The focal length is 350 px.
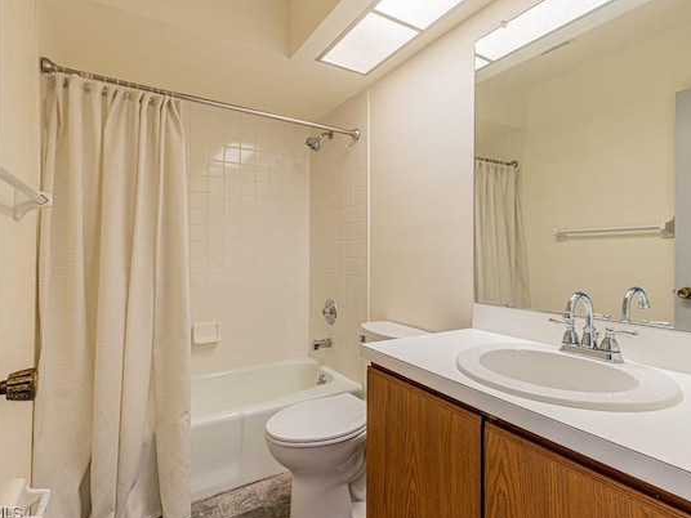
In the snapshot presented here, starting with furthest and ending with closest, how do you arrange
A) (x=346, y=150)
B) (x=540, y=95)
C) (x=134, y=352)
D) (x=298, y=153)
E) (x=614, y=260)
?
(x=298, y=153), (x=346, y=150), (x=134, y=352), (x=540, y=95), (x=614, y=260)

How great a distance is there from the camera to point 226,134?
2395 millimetres

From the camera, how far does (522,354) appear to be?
1.09 m

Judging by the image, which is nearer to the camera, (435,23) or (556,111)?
(556,111)

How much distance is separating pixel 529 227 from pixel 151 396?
1802 mm

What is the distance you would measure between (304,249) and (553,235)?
6.09 ft

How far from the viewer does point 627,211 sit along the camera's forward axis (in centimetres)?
102

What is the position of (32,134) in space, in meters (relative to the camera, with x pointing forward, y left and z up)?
(1.26, 1.14, 0.45)

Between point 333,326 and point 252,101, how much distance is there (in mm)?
1604

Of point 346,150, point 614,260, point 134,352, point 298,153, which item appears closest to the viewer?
point 614,260

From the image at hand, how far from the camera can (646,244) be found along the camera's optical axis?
38.6 inches

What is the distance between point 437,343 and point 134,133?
5.34 ft

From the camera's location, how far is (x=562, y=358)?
101 cm

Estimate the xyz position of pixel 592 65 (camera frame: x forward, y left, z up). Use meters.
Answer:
(1.10, -0.78, 0.62)

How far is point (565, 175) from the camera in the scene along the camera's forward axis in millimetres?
1181

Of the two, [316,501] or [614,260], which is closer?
[614,260]

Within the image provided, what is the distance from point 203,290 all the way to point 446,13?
205cm

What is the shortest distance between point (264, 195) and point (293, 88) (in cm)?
79

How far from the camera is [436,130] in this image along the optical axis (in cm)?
160

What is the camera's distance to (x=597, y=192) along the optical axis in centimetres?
109

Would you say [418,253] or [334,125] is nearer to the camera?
[418,253]

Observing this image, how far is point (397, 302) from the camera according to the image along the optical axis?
1.85 m

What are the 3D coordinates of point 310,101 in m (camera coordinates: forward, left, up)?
(2.27, 0.23, 1.04)
